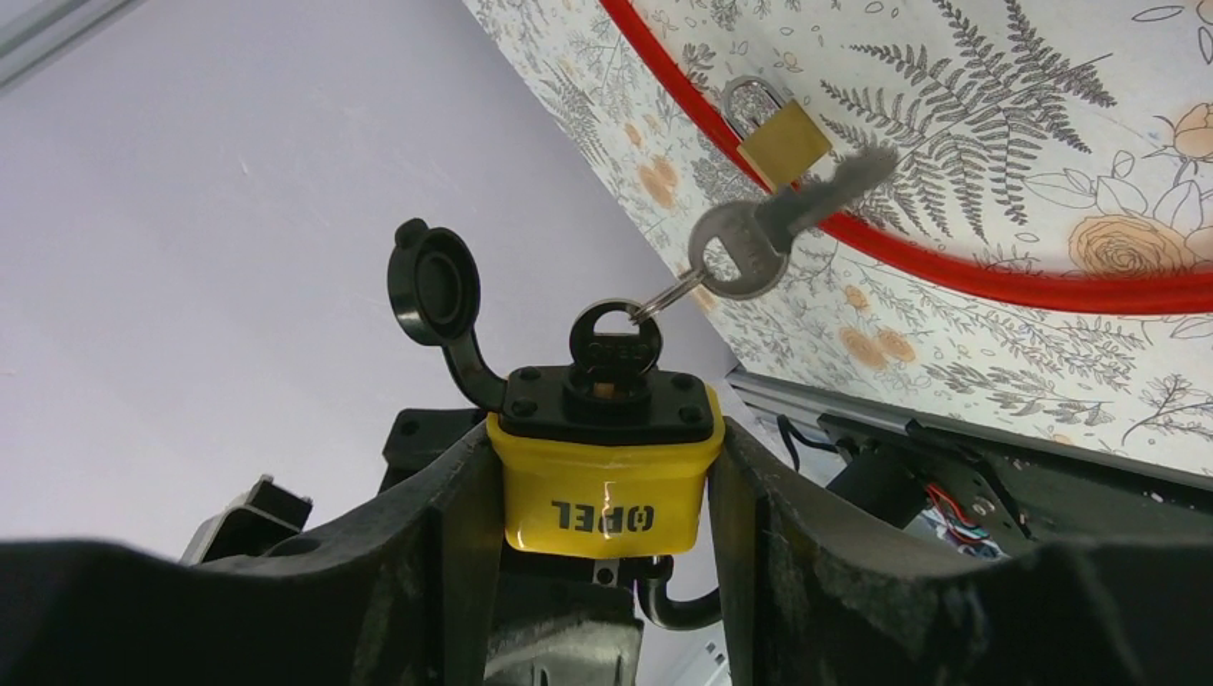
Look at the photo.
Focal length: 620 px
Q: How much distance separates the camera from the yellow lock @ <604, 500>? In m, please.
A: about 0.127 m
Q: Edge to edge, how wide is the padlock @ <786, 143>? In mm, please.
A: about 38 mm
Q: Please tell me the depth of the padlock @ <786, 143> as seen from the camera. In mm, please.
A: about 304 mm
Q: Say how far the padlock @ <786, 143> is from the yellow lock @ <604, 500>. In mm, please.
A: about 238 mm
